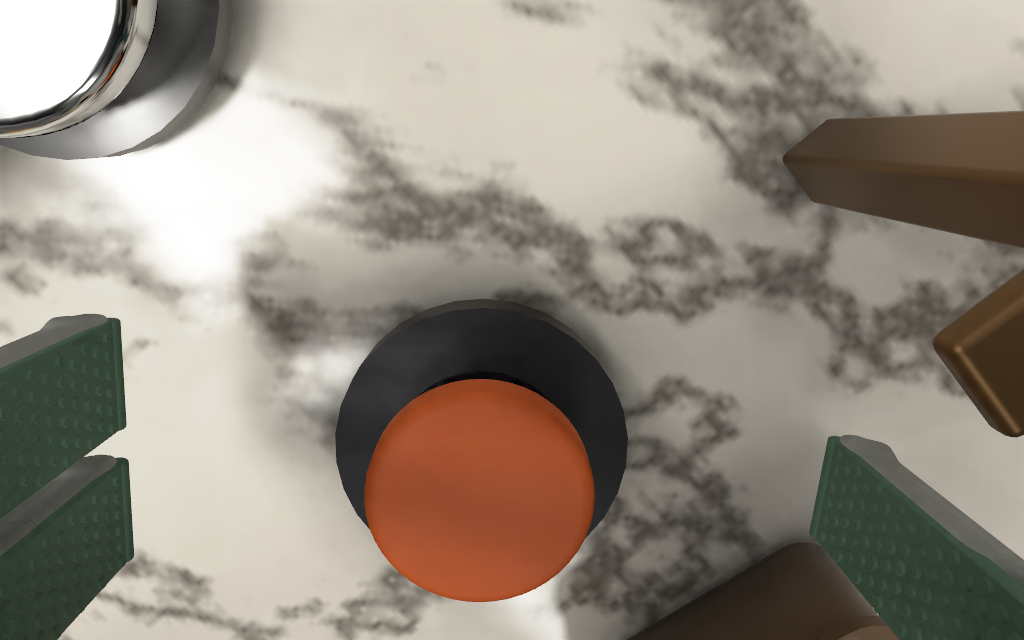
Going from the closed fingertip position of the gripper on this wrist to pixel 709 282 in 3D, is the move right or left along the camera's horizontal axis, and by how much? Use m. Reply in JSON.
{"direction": "right", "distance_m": 0.067}

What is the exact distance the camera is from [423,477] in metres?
0.18

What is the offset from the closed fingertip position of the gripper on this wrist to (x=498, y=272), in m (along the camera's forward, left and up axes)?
(0.044, -0.004, 0.048)

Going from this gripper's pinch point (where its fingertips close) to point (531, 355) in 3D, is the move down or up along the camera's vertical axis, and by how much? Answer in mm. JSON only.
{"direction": "up", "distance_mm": 24}

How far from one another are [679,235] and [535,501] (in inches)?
3.50

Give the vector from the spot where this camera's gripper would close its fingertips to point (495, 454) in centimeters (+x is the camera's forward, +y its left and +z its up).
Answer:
(0.9, -0.4, 0.1)

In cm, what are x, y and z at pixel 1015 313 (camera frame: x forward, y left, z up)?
(9.2, -6.4, 0.1)

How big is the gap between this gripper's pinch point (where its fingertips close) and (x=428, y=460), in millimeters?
16

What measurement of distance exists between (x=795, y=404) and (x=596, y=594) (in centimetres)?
9.1

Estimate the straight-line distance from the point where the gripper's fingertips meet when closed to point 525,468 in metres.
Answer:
0.01

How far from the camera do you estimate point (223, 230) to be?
0.693ft

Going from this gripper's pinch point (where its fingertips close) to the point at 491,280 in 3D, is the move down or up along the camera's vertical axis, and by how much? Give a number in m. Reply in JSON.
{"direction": "up", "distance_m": 0.046}

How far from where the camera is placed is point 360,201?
0.689 ft

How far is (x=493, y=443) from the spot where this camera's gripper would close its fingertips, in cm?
0.9

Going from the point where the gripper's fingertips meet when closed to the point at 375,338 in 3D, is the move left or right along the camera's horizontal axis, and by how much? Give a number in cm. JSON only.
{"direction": "left", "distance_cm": 3.4}

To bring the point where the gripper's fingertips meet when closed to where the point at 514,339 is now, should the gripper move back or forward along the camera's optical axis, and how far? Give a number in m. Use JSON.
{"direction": "forward", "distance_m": 0.035}

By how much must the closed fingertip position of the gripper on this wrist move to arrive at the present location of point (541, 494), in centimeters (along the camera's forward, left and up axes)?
(1.2, -1.5, -1.0)

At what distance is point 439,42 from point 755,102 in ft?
0.30

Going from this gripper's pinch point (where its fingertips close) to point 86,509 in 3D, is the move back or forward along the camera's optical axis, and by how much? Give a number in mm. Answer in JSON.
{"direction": "back", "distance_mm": 19}

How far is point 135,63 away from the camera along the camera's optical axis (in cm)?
16.8
